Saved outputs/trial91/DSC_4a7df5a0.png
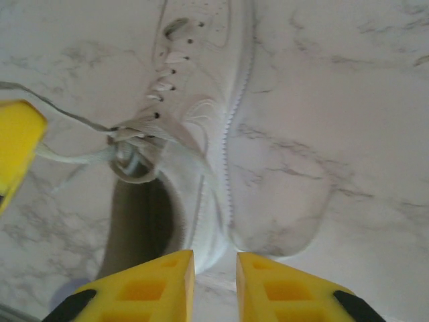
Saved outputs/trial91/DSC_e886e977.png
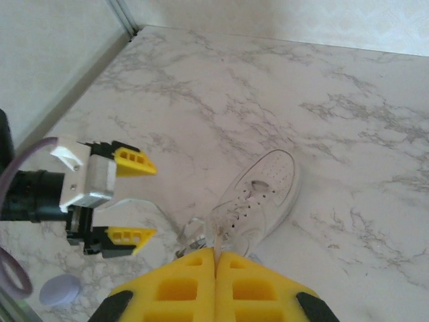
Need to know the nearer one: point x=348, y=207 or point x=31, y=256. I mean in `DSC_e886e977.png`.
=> Point x=348, y=207
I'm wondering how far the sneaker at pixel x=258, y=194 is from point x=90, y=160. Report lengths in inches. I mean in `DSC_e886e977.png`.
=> About 8.2 inches
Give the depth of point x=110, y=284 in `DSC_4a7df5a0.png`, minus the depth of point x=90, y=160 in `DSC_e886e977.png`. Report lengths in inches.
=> -7.1 inches
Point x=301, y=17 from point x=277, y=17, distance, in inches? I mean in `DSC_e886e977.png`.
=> About 2.1 inches
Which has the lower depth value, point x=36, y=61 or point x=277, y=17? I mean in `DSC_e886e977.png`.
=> Point x=277, y=17
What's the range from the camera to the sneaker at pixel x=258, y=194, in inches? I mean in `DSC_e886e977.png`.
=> About 13.7 inches
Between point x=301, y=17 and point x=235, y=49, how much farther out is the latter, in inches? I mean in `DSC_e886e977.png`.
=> About 3.8 inches
